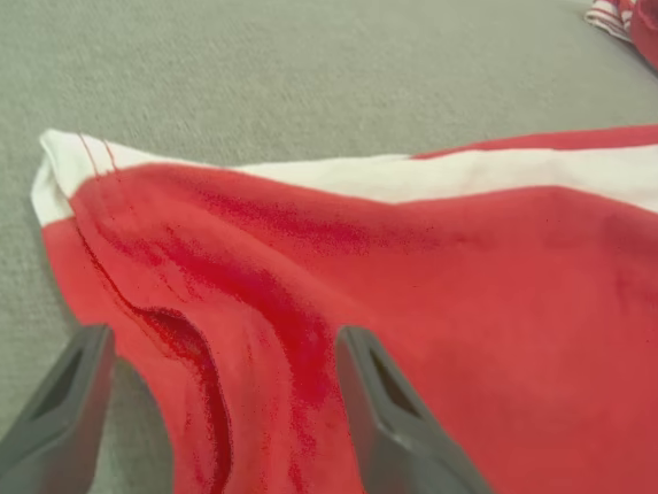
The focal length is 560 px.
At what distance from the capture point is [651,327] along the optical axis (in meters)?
0.228

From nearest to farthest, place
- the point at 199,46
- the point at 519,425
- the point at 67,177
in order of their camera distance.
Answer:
the point at 67,177, the point at 519,425, the point at 199,46

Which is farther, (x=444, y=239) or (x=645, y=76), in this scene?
(x=645, y=76)

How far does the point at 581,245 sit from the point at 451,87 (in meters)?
0.136

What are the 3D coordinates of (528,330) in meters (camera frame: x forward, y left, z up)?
(0.199, -0.065, -0.028)

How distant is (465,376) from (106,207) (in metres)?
0.118

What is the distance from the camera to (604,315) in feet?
0.720

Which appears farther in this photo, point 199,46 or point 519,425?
point 199,46

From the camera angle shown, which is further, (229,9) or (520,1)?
(520,1)

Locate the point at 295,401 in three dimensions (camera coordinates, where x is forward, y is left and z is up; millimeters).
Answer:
(147, 8, -41)

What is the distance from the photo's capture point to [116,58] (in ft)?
0.751

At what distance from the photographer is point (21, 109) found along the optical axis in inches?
7.37

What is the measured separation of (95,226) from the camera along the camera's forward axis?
15.1cm

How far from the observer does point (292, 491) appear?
0.134m

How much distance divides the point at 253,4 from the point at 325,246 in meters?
0.190

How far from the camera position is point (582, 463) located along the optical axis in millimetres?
186

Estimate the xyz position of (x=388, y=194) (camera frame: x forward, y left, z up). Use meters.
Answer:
(0.204, -0.019, 0.017)

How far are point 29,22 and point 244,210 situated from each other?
0.141m

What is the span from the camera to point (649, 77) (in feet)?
1.583

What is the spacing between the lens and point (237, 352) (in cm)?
14.4

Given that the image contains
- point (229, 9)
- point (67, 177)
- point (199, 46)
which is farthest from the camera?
point (229, 9)

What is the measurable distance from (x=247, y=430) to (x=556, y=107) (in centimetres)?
29.9

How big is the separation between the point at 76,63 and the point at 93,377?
0.174 meters
